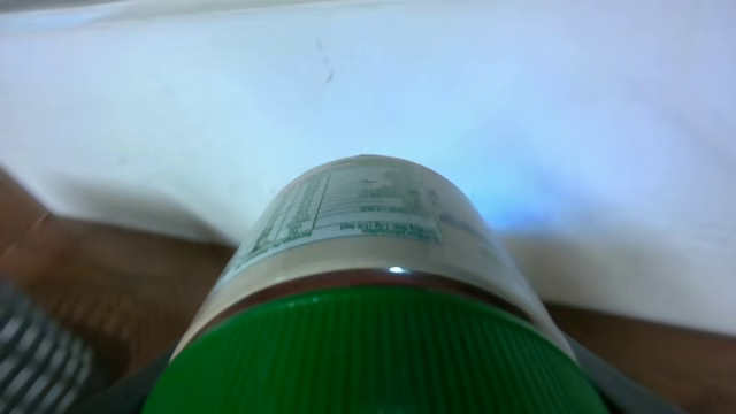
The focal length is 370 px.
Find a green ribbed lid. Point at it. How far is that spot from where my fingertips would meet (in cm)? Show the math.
Where the fingertips would meet: at (363, 342), depth: about 9.5 cm
Green ribbed lid: at (349, 350), depth: about 4.6 cm
Forward = object depth - fingertip depth = 4.6 - 9.5 = -4.9 cm
Right of the fingertips: about -0.2 cm
Down from the fingertips: about -1.7 cm
Total distance = sqrt(forward^2 + right^2 + down^2) = sqrt((-4.9)^2 + (-0.2)^2 + (-1.7)^2) = 5.2 cm
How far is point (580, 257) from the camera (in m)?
0.377
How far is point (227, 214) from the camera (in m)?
0.541
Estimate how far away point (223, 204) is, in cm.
52.6
